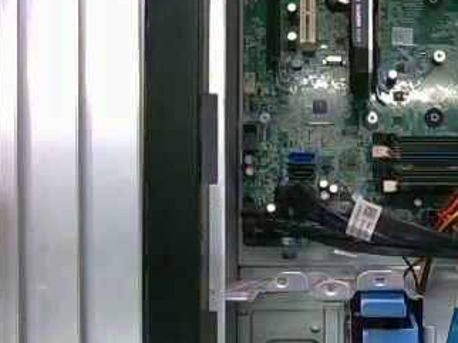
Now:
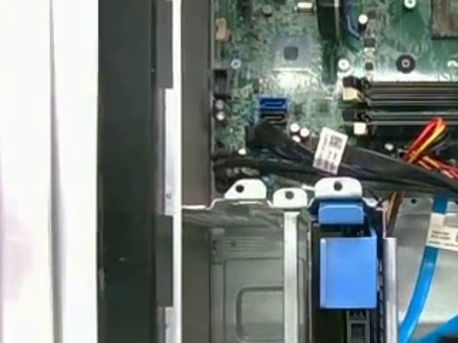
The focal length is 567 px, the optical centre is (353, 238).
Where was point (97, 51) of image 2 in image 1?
[143, 150]
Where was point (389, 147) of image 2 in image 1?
[418, 203]
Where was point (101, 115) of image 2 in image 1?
[147, 214]
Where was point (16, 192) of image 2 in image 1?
[45, 241]
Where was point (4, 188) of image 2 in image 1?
[33, 237]
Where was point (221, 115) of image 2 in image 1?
[249, 171]
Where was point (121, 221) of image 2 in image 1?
[167, 320]
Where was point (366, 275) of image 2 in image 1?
out of view
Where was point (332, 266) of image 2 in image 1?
out of view
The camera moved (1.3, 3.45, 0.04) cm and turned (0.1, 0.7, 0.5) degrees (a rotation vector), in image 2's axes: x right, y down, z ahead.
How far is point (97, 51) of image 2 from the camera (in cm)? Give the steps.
In image 1: (143, 150)
Lens distortion: small
Corrected for the turn = (143, 150) rotated by (-0.1, -0.7, -0.5) degrees = (134, 152)
Shift in y = 152 - 51 = 101 px
Pixels from centre = 152 - 238 = -86 px
Depth = (focal length × move down - pixels from centre × move ahead) / shift = (567 × 3.45 - (-86) × 0.04) / 101 = (1956.15 - (-3.44)) / 101 = 1959.59 / 101 = 19.4 cm
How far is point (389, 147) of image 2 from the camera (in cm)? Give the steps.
In image 1: (418, 203)
Lens distortion: small
Corrected for the turn = (418, 203) rotated by (-0.1, -0.7, -0.5) degrees = (411, 204)
Shift in y = 204 - 147 = 57 px
Pixels from centre = 204 - 238 = -34 px
Depth = (focal length × move down - pixels from centre × move ahead) / shift = (567 × 3.45 - (-34) × 0.04) / 57 = (1956.15 - (-1.36)) / 57 = 1957.51 / 57 = 34.3 cm
